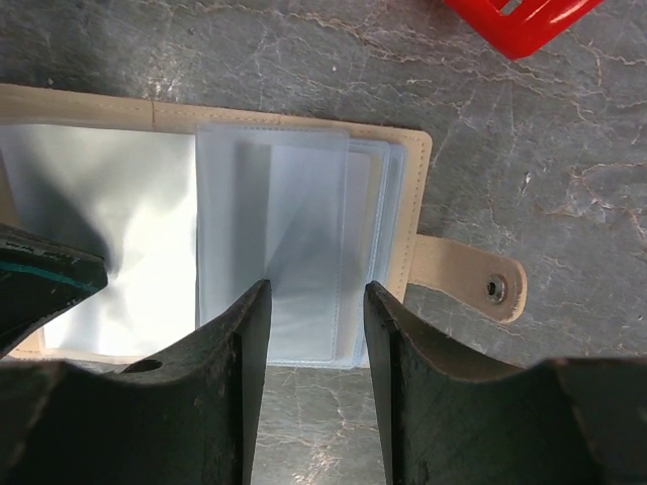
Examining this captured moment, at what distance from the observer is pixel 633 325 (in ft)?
0.645

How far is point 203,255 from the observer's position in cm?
14.9

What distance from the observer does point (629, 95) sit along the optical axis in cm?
15.9

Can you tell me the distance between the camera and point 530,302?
7.25 inches

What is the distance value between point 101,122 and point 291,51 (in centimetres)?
7.1

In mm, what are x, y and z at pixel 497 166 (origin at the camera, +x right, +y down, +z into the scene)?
(72, -32, 161)

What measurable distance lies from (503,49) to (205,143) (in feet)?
0.333

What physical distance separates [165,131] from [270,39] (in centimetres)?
4.9

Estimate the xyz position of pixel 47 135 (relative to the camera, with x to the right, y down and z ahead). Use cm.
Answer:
(-8.9, -3.5, 12.7)

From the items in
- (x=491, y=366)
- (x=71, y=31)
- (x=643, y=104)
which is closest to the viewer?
(x=491, y=366)

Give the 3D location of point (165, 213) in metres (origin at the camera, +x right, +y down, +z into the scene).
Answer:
(-0.057, -0.011, 0.144)

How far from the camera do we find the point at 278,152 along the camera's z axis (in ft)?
0.455

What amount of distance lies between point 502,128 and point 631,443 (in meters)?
0.149

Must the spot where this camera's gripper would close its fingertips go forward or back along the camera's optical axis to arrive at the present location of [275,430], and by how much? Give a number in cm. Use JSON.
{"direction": "forward", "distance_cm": 3.9}

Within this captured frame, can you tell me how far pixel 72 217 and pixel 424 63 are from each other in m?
0.139

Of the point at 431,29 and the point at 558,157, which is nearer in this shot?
the point at 431,29

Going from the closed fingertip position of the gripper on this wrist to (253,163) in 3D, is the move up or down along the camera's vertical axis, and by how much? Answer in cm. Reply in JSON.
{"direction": "up", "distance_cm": 4.6}

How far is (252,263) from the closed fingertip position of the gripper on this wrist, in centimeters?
2.6

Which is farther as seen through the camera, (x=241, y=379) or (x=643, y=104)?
(x=643, y=104)

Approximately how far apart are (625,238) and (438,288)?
9.6cm

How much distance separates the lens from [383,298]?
0.400 feet

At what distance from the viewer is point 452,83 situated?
14.9 cm

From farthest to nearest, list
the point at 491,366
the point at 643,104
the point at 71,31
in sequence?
the point at 643,104 → the point at 71,31 → the point at 491,366

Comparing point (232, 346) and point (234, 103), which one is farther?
point (234, 103)

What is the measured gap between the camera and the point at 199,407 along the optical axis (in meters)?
0.060

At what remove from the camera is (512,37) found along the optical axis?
11.5 cm

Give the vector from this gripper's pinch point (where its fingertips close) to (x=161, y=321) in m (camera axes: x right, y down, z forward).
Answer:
(-0.062, 0.013, 0.007)
